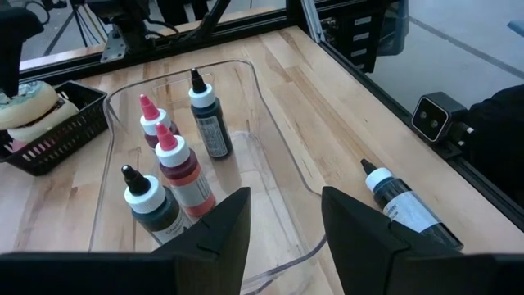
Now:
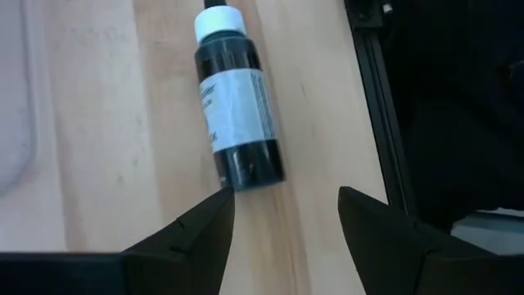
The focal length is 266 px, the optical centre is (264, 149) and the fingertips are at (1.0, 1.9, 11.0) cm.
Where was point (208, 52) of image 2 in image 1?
[382, 191]
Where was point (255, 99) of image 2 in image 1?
[420, 204]
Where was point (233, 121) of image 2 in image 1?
[416, 218]
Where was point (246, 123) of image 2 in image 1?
[423, 217]
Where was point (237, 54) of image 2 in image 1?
[398, 187]
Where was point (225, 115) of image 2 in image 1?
[409, 216]
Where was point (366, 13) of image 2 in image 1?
[447, 149]
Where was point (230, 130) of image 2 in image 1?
[417, 223]
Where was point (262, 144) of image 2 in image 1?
[438, 225]
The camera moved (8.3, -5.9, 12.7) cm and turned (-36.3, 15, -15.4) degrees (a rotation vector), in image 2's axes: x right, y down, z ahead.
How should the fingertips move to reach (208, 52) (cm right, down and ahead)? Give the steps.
In image 1: (382, 191)
Lens distortion: small
Without the rotation = (382, 191) rotated by (36.3, -15, 15.4) degrees = (318, 39)
Parallax in x = 318 - 208 = 110 px
Pixels from centre = 318 - 264 = 54 px
Depth = (focal length · move right - pixels from centre · move ahead) / parallax = (266 · 8.3 - 54 · 12.7) / 110 = (2207.8 - 685.8) / 110 = 1522 / 110 = 13.8 cm
Right of the camera = (x - centre x) · depth / focal length = (208 - 264) · 13.8 / 266 = -2.9 cm
Down from the camera = (y - centre y) · depth / focal length = (52 - 149) · 13.8 / 266 = -5.0 cm
From the fingertips = (right, down, depth) - fingertips = (-2.9, -5.0, 13.8) - (1.0, 1.9, 11.0) = (-3.9, -6.9, 2.8) cm
Between the fingers? no
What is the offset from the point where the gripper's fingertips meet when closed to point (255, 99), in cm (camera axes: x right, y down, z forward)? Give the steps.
In image 1: (420, 204)
Lens distortion: small
Without the rotation = (420, 204) rotated by (36.3, -15, 15.4) degrees = (344, 61)
Parallax in x = 344 - 255 = 89 px
Pixels from centre = 344 - 264 = 80 px
Depth = (focal length · move right - pixels from centre · move ahead) / parallax = (266 · 8.3 - 80 · 12.7) / 89 = (2207.8 - 1016) / 89 = 1191.8 / 89 = 13.4 cm
Right of the camera = (x - centre x) · depth / focal length = (255 - 264) · 13.4 / 266 = -0.5 cm
Down from the camera = (y - centre y) · depth / focal length = (99 - 149) · 13.4 / 266 = -2.5 cm
From the fingertips = (right, down, depth) - fingertips = (-0.5, -2.5, 13.4) - (1.0, 1.9, 11.0) = (-1.5, -4.4, 2.4) cm
Between the fingers? no
